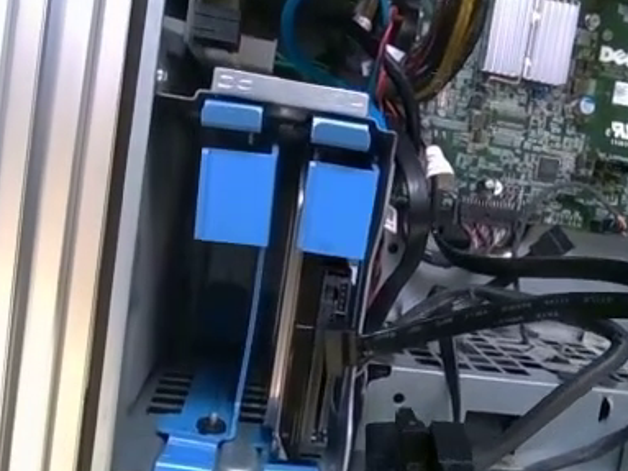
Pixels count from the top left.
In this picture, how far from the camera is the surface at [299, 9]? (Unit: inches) 9.8
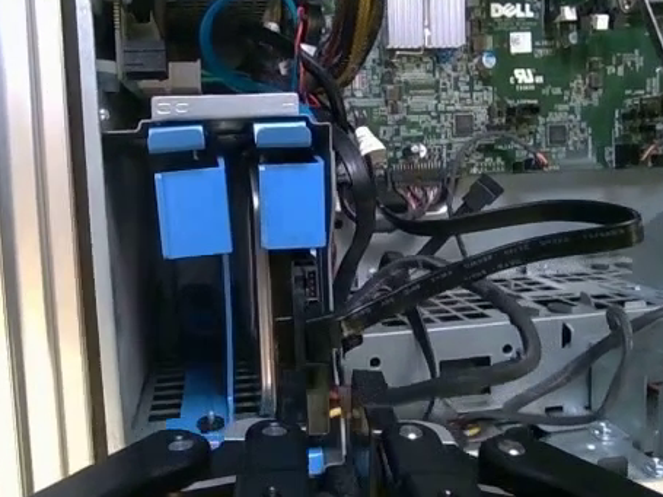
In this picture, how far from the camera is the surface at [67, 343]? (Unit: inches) 12.4
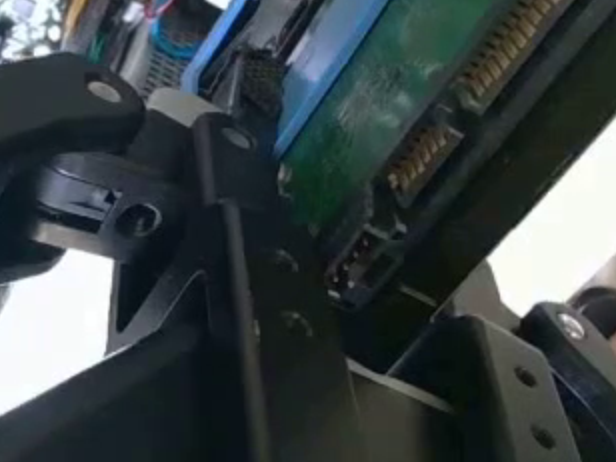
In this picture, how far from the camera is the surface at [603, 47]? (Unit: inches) 3.5
